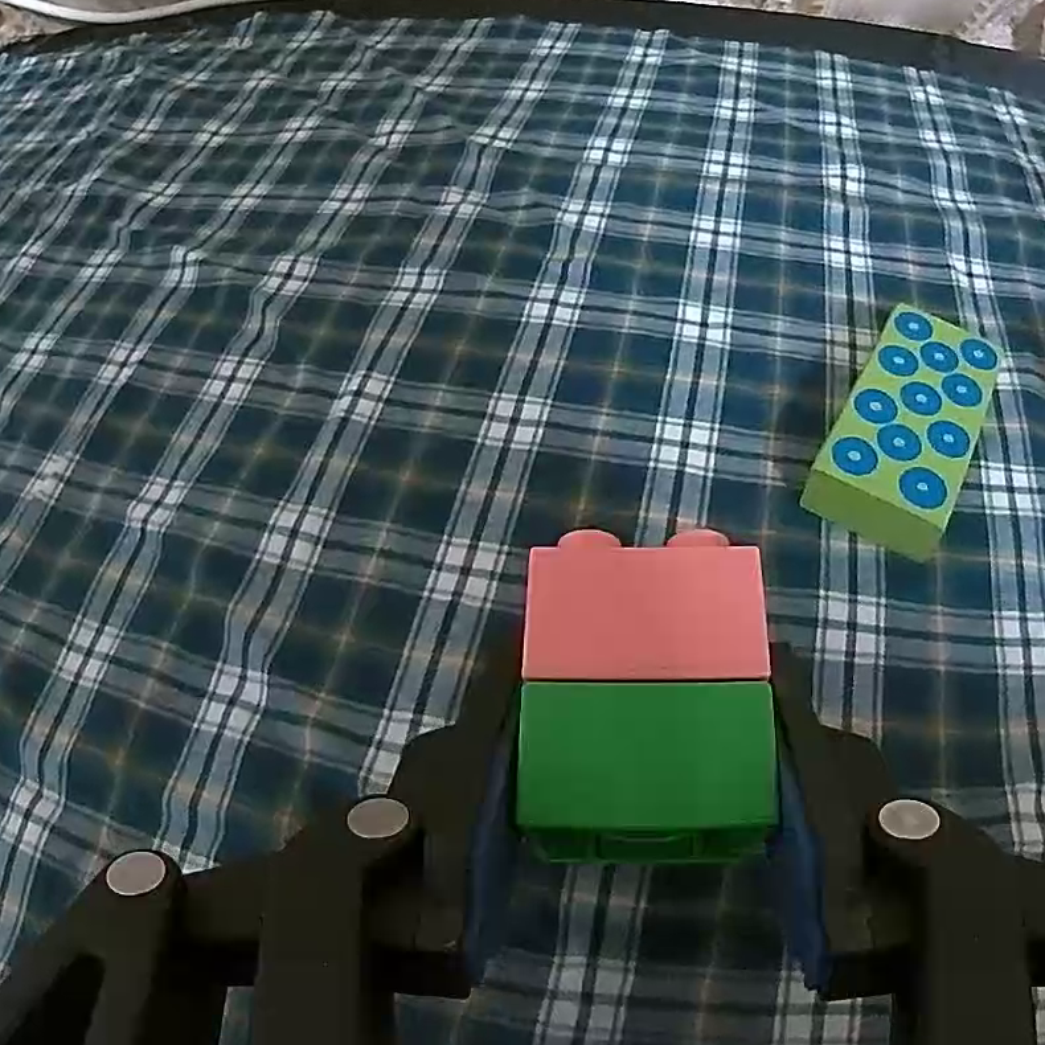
If the dotted green brick @ (896,458) tows the pink brick @ (683,607) behind it, which way is the pair heading in the image, right or left?
right
Poking the dotted green brick @ (896,458) so it moves away from the image's vertical centre line: left or right side?
left
Suppose a laser rangefinder on the camera measures both. Which reflection returns later, the dotted green brick @ (896,458) or the pink brick @ (683,607)?
the dotted green brick
